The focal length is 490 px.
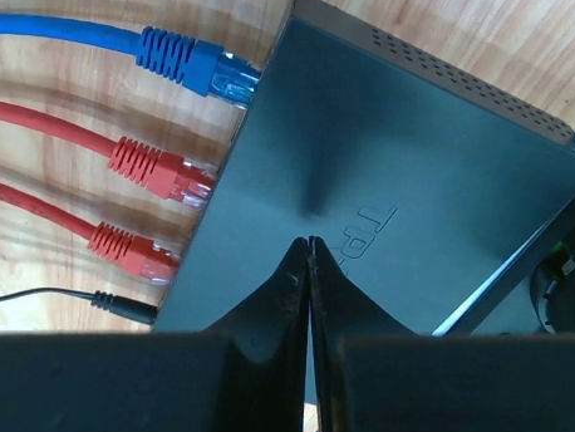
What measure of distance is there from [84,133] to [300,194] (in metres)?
0.07

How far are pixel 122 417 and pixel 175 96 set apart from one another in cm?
13.8

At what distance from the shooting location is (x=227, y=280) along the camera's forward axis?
0.574ft

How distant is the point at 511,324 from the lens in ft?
0.69

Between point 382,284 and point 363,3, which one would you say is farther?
point 382,284

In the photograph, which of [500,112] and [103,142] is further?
[103,142]

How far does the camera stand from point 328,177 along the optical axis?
0.14 meters

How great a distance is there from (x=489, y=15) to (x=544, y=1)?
0.01 m

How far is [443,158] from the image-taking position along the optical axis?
0.444 feet

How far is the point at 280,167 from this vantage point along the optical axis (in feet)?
0.46

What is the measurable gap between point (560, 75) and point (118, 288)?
19.1 centimetres

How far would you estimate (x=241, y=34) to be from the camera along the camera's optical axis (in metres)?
0.14

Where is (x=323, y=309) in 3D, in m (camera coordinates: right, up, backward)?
(0.007, -0.018, -0.093)

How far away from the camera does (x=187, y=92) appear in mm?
156

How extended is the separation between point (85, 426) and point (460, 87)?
4.89 inches

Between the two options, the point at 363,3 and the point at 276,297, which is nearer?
the point at 276,297

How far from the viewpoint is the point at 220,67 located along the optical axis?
0.13m

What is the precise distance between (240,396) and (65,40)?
14.3cm

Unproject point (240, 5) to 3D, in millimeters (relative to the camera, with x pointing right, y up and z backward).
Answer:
(-13, 60, -137)

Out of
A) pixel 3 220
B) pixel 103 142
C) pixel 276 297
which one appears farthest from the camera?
pixel 3 220

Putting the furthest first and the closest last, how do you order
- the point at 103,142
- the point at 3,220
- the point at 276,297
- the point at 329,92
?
the point at 3,220
the point at 103,142
the point at 329,92
the point at 276,297

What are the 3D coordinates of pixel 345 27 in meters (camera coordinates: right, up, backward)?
(0.015, 0.050, -0.125)

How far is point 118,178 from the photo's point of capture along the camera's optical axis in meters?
0.18
